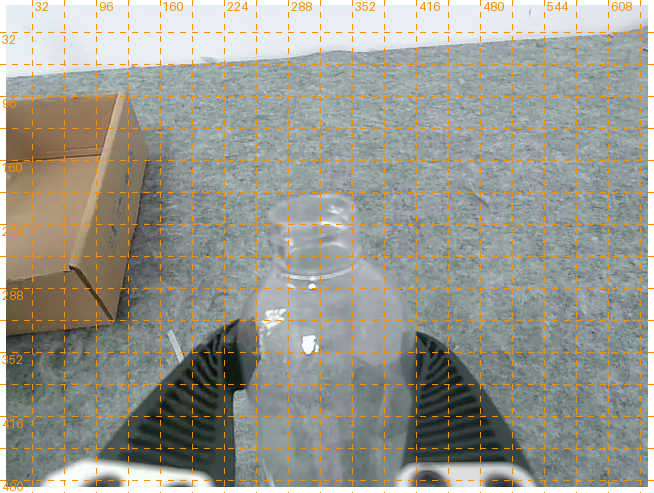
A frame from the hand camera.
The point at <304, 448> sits 12 centimetres from the camera.
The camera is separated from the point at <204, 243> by 30 centimetres.
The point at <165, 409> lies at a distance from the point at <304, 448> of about 4 centimetres.
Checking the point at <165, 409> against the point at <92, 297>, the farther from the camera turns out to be the point at <92, 297>.
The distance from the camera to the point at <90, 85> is 43 centimetres.
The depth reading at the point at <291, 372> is 11 centimetres.
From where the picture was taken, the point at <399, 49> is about 49 centimetres away.
